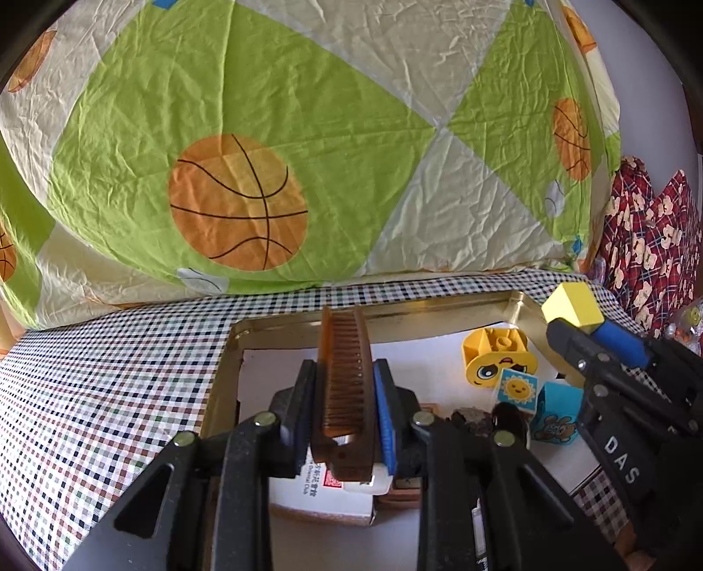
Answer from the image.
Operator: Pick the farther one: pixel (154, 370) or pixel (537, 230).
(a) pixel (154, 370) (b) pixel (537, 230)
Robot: (b) pixel (537, 230)
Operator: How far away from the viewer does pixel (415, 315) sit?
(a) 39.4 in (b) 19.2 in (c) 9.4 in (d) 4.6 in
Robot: (c) 9.4 in
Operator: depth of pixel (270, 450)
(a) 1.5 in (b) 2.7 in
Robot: (b) 2.7 in
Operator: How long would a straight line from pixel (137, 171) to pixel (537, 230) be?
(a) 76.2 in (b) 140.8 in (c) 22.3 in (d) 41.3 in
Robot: (c) 22.3 in
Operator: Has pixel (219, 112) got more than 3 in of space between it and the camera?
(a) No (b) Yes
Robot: (b) Yes
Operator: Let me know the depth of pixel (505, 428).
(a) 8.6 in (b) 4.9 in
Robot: (b) 4.9 in
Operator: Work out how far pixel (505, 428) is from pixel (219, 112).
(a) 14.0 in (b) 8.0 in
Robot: (a) 14.0 in
